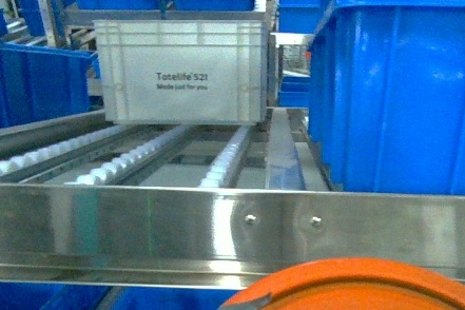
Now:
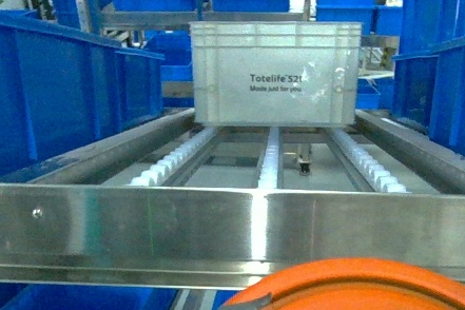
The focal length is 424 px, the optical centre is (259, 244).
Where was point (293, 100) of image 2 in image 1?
[200, 98]
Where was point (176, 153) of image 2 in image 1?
[50, 149]
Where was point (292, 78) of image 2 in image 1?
[198, 76]
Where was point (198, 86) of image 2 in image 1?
[106, 85]
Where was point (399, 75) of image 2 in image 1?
[312, 72]
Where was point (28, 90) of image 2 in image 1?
out of view
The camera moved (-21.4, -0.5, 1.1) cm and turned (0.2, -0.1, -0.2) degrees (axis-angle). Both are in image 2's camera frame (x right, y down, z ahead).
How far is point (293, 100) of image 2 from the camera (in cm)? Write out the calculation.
Match in image 1: (200, 98)
Lens distortion: small
Without the rotation = (200, 98) rotated by (-0.2, 0.1, 0.2) degrees = (201, 99)
Shift in x = 201 − 293 = -92 px
Pixels from centre = 201 − 259 = -58 px
Depth = (focal length × move right − pixels from centre × move ahead) / shift = (424 × (-21.4) − (-58) × 1.1) / (-92) = (-9073.6 − (-63.8)) / (-92) = -9009.8 / (-92) = 97.9 cm
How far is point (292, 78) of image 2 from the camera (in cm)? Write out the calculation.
Match in image 1: (198, 76)
Lens distortion: small
Without the rotation = (198, 76) rotated by (-0.2, 0.1, 0.2) degrees = (199, 78)
Shift in x = 199 − 292 = -93 px
Pixels from centre = 199 − 259 = -60 px
Depth = (focal length × move right − pixels from centre × move ahead) / shift = (424 × (-21.4) − (-60) × 1.1) / (-93) = (-9073.6 − (-66)) / (-93) = -9007.6 / (-93) = 96.9 cm
